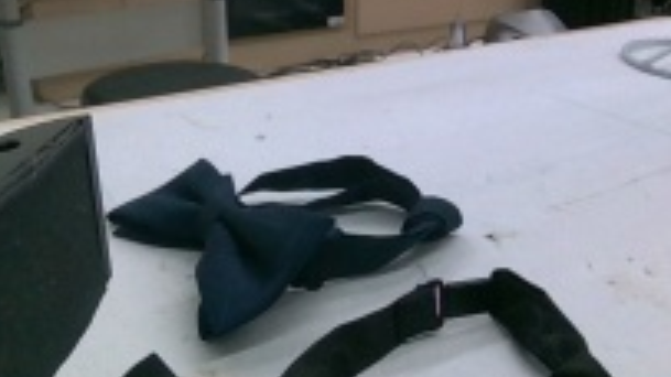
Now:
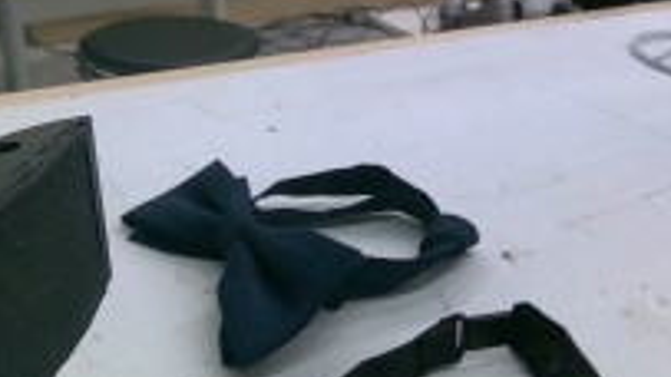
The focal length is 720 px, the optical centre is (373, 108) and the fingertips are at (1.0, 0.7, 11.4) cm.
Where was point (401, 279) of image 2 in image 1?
[382, 259]
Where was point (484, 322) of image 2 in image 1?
[462, 289]
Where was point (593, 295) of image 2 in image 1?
[578, 268]
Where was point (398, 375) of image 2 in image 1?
[376, 340]
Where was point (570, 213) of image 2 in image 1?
[556, 197]
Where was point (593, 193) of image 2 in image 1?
[579, 180]
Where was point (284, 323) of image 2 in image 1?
[261, 292]
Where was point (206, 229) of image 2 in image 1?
[187, 218]
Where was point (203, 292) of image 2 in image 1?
[184, 278]
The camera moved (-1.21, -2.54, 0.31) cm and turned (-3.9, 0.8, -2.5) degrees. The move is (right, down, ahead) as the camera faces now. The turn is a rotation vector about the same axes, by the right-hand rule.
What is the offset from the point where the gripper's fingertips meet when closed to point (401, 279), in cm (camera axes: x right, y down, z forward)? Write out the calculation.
In image 1: (382, 259)
Lens distortion: small
With the camera's turn undone = (382, 259) rotated by (3.9, -0.8, 2.5) degrees = (366, 209)
Shift in y = 209 - 279 = -70 px
Pixels from centre = 209 - 108 = 101 px
Depth = (focal length * move down - pixels from centre * move ahead) / shift = (720 * (-2.54) - 101 * 0.31) / (-70) = (-1828.8 - 31.31) / (-70) = -1860.11 / (-70) = 26.6 cm
Right of the camera = (x - centre x) * depth / focal length = (401 - 373) * 26.6 / 720 = 1.0 cm
Down from the camera = (y - centre y) * depth / focal length = (279 - 108) * 26.6 / 720 = 6.3 cm
Offset = (right, down, depth) - fingertips = (1.0, 6.3, 26.6) - (1.0, 0.7, 11.4) = (0.0, 5.6, 15.2) cm
Would the fingertips close on that exact spot? no
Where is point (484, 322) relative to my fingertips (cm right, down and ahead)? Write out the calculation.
In image 1: (462, 289)
Lens distortion: small
With the camera's turn undone = (462, 289) rotated by (3.9, -0.8, 2.5) degrees = (444, 241)
Shift in y = 241 - 322 = -81 px
Pixels from centre = 241 - 108 = 133 px
Depth = (focal length * move down - pixels from centre * move ahead) / shift = (720 * (-2.54) - 133 * 0.31) / (-81) = (-1828.8 - 41.23) / (-81) = -1870.03 / (-81) = 23.1 cm
Right of the camera = (x - centre x) * depth / focal length = (484 - 373) * 23.1 / 720 = 3.6 cm
Down from the camera = (y - centre y) * depth / focal length = (322 - 108) * 23.1 / 720 = 6.9 cm
Offset = (right, down, depth) - fingertips = (3.6, 6.9, 23.1) - (1.0, 0.7, 11.4) = (2.6, 6.2, 11.7) cm
Would the fingertips close on that exact spot? no
